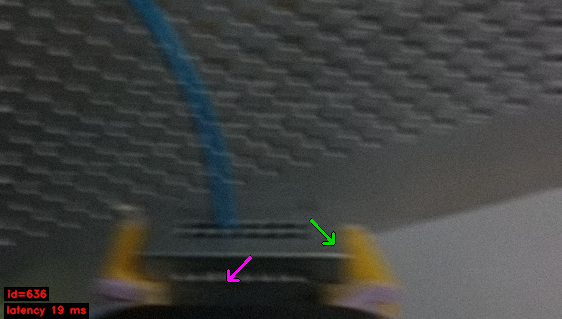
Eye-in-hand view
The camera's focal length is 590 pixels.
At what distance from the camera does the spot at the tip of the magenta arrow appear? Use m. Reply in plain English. Maybe 0.113 m.
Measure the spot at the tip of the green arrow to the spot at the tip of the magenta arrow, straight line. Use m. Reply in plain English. Close to 0.022 m.
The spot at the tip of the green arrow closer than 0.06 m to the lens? Nope.
